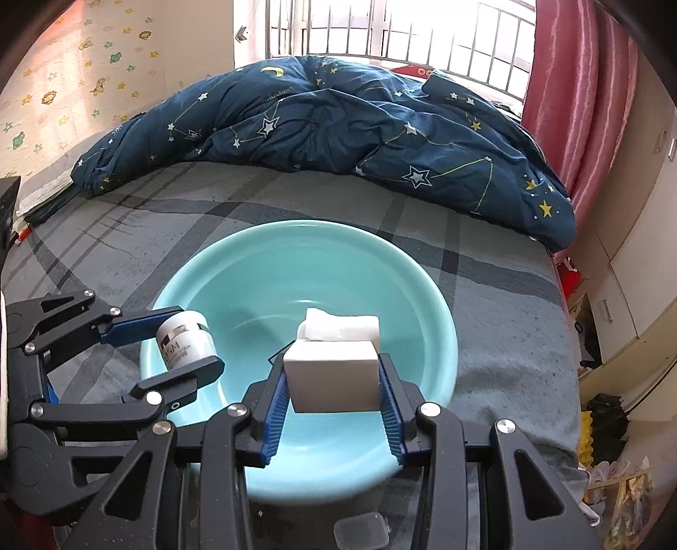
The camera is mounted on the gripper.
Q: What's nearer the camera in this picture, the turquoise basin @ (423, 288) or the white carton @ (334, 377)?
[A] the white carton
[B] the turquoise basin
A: [A] the white carton
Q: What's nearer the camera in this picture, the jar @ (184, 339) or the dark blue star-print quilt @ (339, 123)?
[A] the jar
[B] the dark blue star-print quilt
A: [A] the jar
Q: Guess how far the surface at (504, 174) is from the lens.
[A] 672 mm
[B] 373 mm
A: [B] 373 mm
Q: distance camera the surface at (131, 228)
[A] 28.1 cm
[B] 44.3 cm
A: [B] 44.3 cm
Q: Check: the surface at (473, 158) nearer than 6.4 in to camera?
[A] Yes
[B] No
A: [B] No
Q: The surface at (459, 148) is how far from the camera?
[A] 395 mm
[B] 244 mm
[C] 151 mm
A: [A] 395 mm
